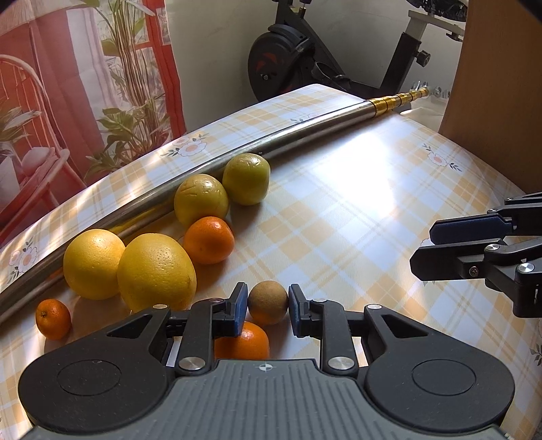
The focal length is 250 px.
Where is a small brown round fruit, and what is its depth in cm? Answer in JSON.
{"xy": [268, 298], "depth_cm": 13.9}
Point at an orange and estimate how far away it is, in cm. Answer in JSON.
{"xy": [207, 242], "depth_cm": 17.5}
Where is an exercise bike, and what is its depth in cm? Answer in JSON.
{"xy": [288, 58], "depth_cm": 88.7}
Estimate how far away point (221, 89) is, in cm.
120.5
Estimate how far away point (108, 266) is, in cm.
15.2
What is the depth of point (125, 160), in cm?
66.1
